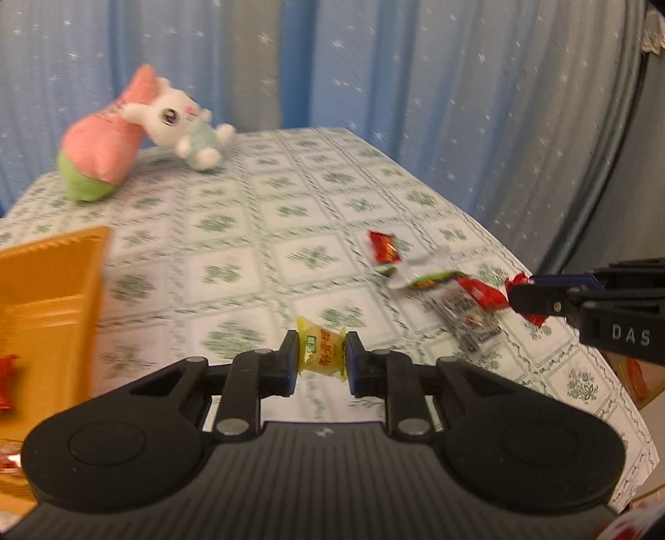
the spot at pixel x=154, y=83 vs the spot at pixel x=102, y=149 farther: The spot at pixel x=154, y=83
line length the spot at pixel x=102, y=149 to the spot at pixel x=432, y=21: 78.6 cm
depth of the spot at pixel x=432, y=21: 57.9 cm
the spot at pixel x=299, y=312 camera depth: 28.3 cm
